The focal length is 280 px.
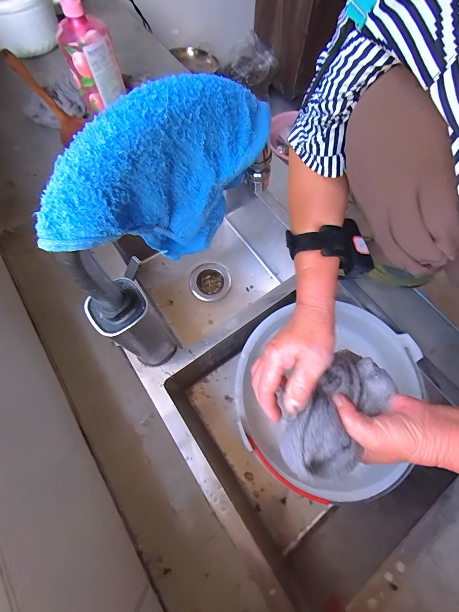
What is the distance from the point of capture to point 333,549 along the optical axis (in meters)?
0.49

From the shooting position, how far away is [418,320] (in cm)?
50.6

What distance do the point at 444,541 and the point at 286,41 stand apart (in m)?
1.88

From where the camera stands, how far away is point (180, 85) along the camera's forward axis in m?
0.14

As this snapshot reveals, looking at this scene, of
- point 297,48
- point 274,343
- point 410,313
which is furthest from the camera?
point 297,48

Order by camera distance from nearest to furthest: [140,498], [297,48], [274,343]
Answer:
[274,343] → [140,498] → [297,48]

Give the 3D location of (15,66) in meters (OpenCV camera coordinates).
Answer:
(-0.479, -0.538, 0.597)

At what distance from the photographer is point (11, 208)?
0.54 m

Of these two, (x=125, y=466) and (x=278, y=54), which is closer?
(x=125, y=466)

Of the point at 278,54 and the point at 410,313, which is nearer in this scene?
the point at 410,313

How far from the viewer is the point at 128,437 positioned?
0.44 meters

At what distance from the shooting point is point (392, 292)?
52.1 centimetres

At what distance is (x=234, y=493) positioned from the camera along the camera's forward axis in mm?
579

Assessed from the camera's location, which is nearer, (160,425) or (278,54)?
(160,425)

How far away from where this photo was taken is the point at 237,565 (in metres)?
0.40

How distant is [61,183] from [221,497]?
0.43 metres

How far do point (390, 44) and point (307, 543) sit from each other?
0.71 meters

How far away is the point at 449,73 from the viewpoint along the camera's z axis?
136 mm

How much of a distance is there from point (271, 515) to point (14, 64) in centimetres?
109.5

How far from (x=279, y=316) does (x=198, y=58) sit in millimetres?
1608

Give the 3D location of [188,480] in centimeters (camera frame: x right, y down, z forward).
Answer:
(-5.7, 24.4, 42.3)

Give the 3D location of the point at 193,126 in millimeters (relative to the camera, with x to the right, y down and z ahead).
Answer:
(-21, -105, 156)

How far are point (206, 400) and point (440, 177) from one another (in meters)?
0.58
